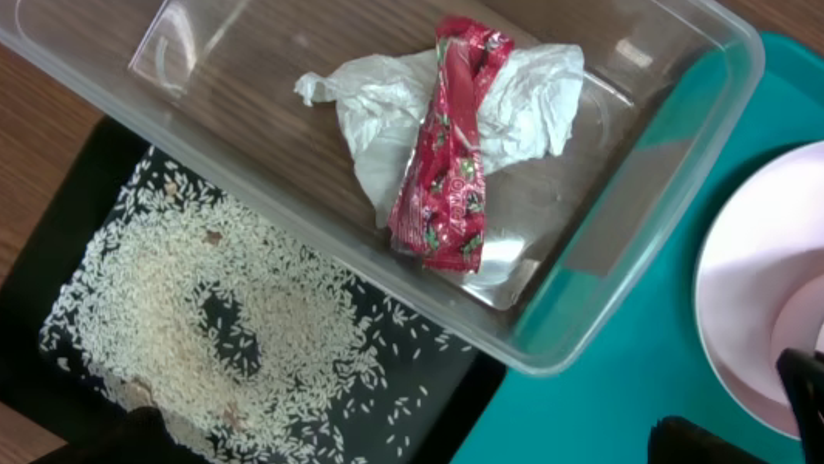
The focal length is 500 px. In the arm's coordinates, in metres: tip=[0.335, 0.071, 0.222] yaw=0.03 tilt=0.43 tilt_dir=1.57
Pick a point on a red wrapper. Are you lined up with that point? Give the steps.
Red wrapper: pixel (438, 211)
Where the gripper would land: (404, 303)
Error right in the picture ≈ 0.018 m
Error up in the picture ≈ 0.055 m
Picture right, in the arm's axes = (cos(yaw), sin(yaw)) = (cos(0.03), sin(0.03)) = (1.000, 0.030)
Picture up, in the arm's axes = (-sin(yaw), cos(yaw)) = (-0.030, 1.000)
Move = error right × picture right + error up × picture up = 0.018 × (1.000, 0.030) + 0.055 × (-0.030, 1.000) = (0.016, 0.056) m
Goal = tip + move = (0.335, 0.071) + (0.016, 0.056) = (0.351, 0.127) m
Distance to move = √(0.016² + 0.056²) = 0.058 m
Lined up (within 0.02 m)? 0.058 ≥ 0.02, so no
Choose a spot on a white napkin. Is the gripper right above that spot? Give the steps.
White napkin: pixel (381, 87)
Where the gripper would land: (404, 303)
Error right in the picture ≈ -0.013 m
Error up in the picture ≈ 0.118 m
Picture right, in the arm's axes = (cos(yaw), sin(yaw)) = (cos(0.03), sin(0.03)) = (1.000, 0.030)
Picture up, in the arm's axes = (-sin(yaw), cos(yaw)) = (-0.030, 1.000)
Move = error right × picture right + error up × picture up = -0.013 × (1.000, 0.030) + 0.118 × (-0.030, 1.000) = (-0.017, 0.118) m
Goal = tip + move = (0.335, 0.071) + (-0.017, 0.118) = (0.318, 0.189) m
Distance to move = √((-0.017)² + 0.118²) = 0.119 m
Lined up (within 0.02 m)? 0.119 ≥ 0.02, so no
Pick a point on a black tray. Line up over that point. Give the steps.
Black tray: pixel (13, 373)
Where the gripper would land: (404, 303)
Error right in the picture ≈ -0.239 m
Error up in the picture ≈ -0.044 m
Picture right, in the arm's axes = (cos(yaw), sin(yaw)) = (cos(0.03), sin(0.03)) = (1.000, 0.030)
Picture up, in the arm's axes = (-sin(yaw), cos(yaw)) = (-0.030, 1.000)
Move = error right × picture right + error up × picture up = -0.239 × (1.000, 0.030) + (-0.044) × (-0.030, 1.000) = (-0.238, -0.051) m
Goal = tip + move = (0.335, 0.071) + (-0.238, -0.051) = (0.097, 0.020) m
Distance to move = √((-0.238)² + (-0.051)²) = 0.243 m
Lined up to begin with (within 0.02 m)? 0.243 ≥ 0.02, so no
